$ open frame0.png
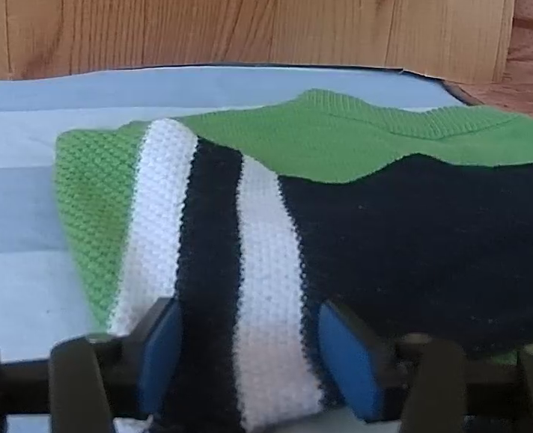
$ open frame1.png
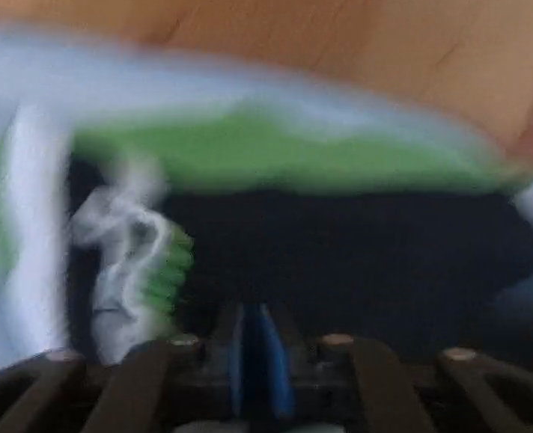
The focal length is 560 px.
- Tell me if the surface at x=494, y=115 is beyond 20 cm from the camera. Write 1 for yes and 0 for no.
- 1
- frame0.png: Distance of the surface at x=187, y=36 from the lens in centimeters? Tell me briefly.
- Close to 34.1 cm.
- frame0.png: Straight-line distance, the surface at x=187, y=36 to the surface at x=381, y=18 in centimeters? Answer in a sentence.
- I'd say 13.6 cm.
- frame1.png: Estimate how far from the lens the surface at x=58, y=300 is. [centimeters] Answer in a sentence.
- Its depth is about 14.4 cm.
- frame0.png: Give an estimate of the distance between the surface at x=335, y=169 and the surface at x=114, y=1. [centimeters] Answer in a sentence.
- My estimate is 17.7 cm.
